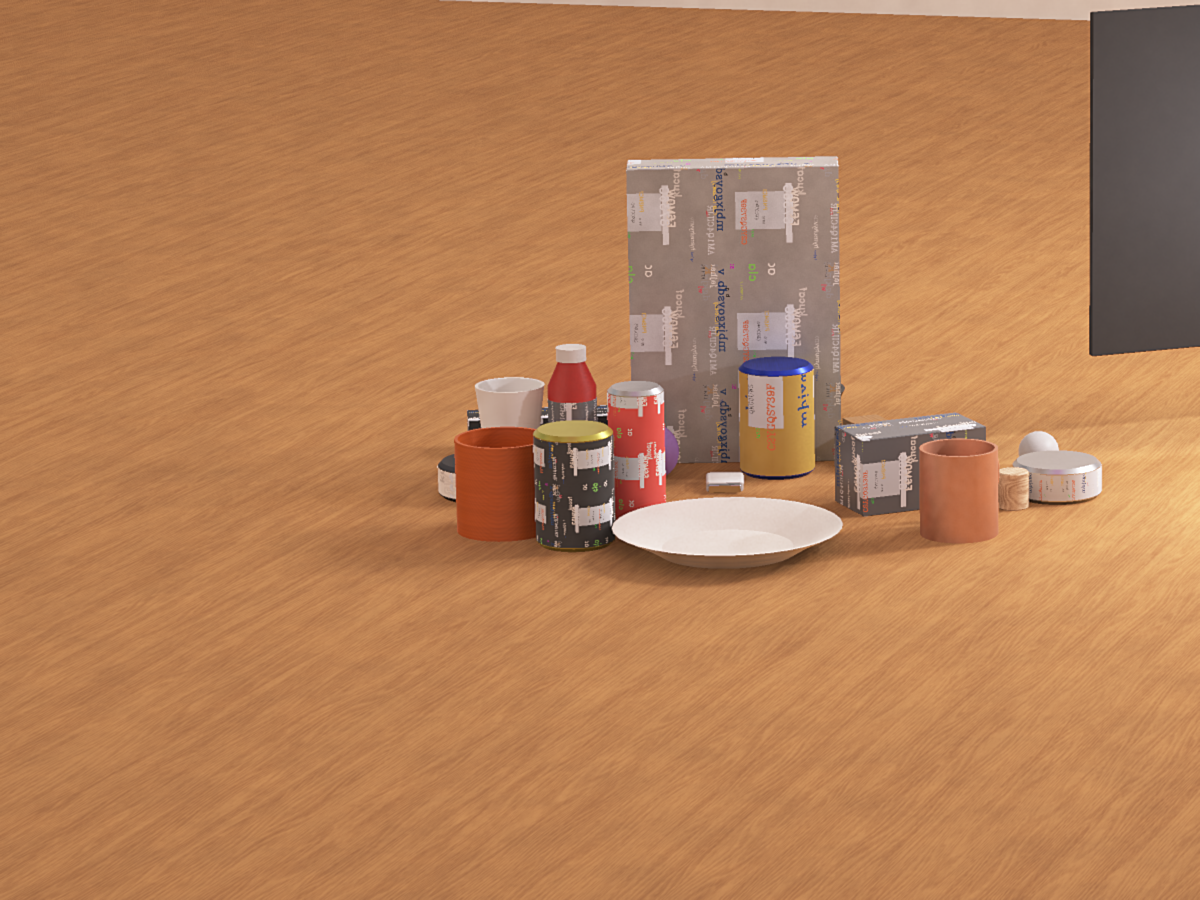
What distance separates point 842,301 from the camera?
495.1 centimetres

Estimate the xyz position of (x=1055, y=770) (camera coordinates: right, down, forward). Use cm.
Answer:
(34.9, 24.6, 319.6)

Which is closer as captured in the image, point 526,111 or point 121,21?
point 526,111

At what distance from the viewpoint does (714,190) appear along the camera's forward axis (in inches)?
162.14

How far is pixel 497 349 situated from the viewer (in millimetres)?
4735

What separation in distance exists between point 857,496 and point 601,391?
1.988 feet

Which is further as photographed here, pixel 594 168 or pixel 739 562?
pixel 594 168

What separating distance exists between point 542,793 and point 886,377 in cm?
145.8

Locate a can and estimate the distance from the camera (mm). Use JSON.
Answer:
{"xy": [637, 444], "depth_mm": 3910}

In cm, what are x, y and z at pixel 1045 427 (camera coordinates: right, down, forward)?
(45.9, -2.3, 429.8)

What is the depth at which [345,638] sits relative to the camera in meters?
3.599

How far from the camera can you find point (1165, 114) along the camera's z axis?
4.097 meters

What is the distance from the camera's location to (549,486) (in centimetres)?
384.9

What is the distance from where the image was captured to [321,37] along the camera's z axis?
7.287 m

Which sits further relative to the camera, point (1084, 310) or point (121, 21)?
point (121, 21)

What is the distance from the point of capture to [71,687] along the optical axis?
11.404 feet

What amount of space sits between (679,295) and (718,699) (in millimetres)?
828

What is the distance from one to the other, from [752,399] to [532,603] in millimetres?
490
